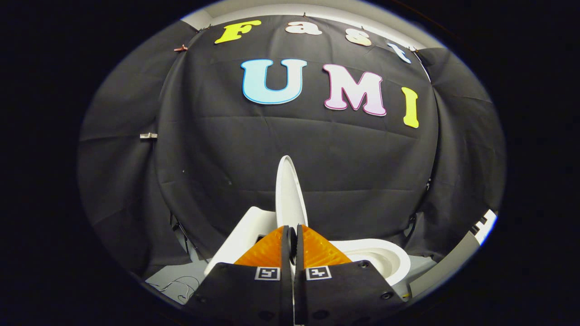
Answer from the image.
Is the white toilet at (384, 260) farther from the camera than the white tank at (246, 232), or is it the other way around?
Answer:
The white toilet
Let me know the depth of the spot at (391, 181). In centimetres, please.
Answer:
78 cm
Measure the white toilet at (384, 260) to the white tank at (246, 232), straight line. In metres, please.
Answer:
0.62 m
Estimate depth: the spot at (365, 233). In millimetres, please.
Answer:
872 mm
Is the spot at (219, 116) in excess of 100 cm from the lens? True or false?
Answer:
False
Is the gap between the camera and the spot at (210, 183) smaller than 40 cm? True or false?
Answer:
False
